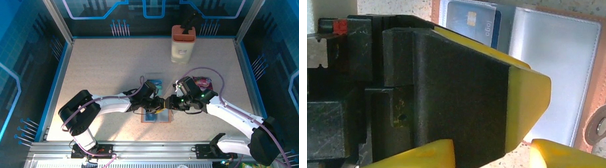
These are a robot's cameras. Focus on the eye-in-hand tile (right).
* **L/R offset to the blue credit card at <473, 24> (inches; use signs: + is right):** -0.5
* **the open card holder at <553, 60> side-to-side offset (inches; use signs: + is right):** +1.7
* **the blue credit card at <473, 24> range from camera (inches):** 8.1
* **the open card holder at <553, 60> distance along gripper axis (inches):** 3.5
